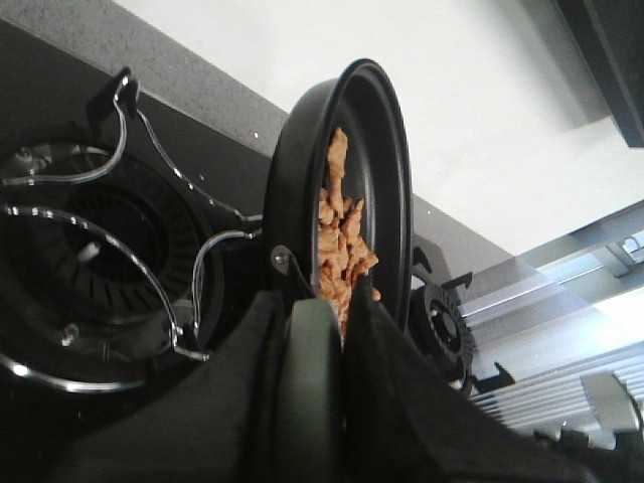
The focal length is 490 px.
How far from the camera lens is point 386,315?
0.109m

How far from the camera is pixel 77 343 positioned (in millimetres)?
273

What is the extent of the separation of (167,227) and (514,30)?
46.2 cm

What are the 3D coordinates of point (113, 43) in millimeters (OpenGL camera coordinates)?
(-182, 152, -432)

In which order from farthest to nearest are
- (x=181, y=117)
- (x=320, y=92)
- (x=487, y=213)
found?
(x=487, y=213)
(x=181, y=117)
(x=320, y=92)

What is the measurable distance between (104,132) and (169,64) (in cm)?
15.0

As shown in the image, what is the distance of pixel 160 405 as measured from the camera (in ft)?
0.221

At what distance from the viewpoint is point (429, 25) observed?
1.791ft

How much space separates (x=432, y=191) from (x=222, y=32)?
1.563ft

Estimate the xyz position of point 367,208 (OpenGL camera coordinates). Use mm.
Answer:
(34, 8, -371)

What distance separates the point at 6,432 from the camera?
238 millimetres

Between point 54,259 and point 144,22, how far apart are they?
0.991 ft

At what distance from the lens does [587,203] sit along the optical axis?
100.3 cm

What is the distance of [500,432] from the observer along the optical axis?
0.221 ft

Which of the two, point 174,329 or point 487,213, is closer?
point 174,329

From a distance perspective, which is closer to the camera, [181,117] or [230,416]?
[230,416]

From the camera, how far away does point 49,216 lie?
10.79 inches

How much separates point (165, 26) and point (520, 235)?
2.833 feet

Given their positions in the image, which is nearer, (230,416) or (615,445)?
(230,416)

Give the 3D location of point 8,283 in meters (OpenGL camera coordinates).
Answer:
(-0.162, -0.033, -0.257)

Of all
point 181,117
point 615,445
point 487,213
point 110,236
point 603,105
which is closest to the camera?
point 110,236

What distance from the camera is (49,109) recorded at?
35.4cm

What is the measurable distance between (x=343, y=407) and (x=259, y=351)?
0.024 metres
